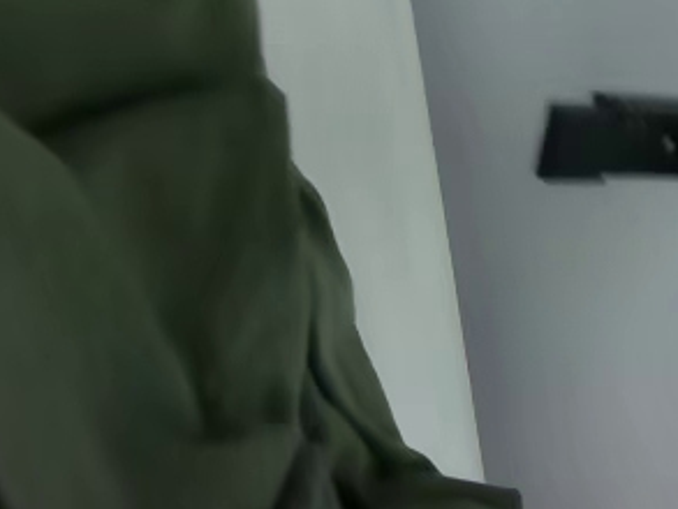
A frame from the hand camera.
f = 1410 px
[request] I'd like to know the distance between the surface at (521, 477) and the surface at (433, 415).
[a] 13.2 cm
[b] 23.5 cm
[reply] [a]
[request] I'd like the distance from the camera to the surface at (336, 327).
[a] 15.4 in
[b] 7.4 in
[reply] [a]
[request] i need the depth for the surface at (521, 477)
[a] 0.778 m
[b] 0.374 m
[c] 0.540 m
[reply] [a]
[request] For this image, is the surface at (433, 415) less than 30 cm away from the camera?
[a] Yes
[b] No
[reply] [b]
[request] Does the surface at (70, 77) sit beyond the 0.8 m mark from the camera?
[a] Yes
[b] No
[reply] [b]
